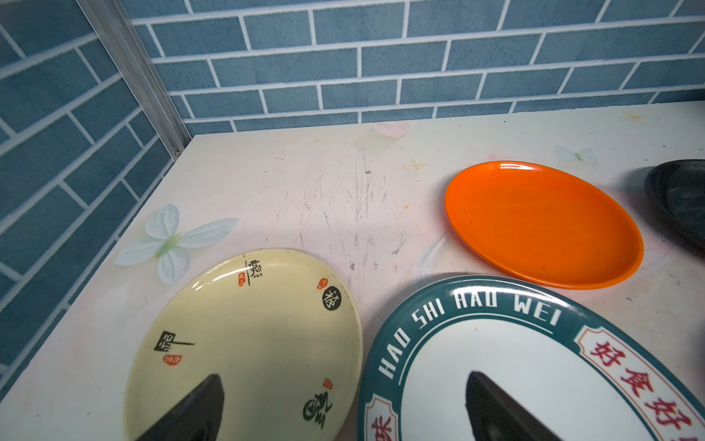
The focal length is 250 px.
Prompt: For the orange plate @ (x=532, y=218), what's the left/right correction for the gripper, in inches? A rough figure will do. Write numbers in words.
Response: right by seven inches

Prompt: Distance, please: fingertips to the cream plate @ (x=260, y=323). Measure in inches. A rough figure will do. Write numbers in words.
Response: five inches

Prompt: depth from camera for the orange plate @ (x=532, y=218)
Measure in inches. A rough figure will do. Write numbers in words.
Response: ten inches

